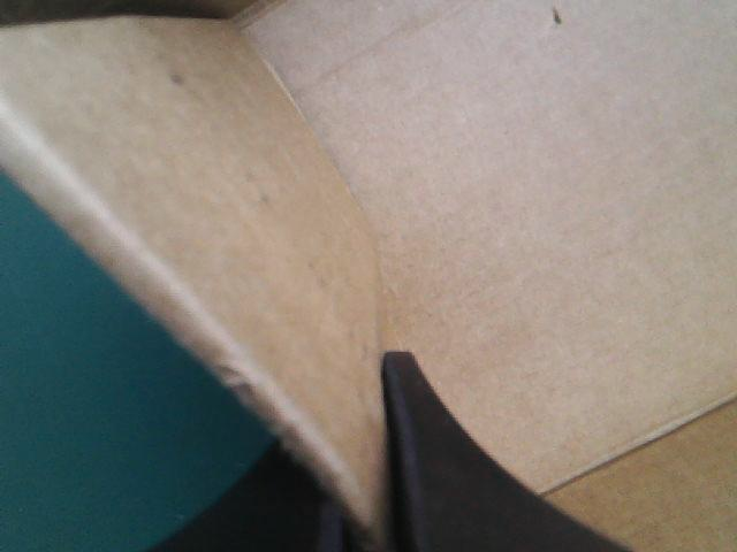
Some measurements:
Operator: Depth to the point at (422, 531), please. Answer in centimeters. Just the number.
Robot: 6.1
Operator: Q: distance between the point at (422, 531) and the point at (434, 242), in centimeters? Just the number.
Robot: 14.8
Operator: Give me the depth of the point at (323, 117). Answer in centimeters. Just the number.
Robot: 19.3
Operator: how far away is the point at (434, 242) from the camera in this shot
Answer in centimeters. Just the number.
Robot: 20.5
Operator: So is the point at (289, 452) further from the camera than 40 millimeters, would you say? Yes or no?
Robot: yes
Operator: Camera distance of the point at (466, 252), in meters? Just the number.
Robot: 0.207
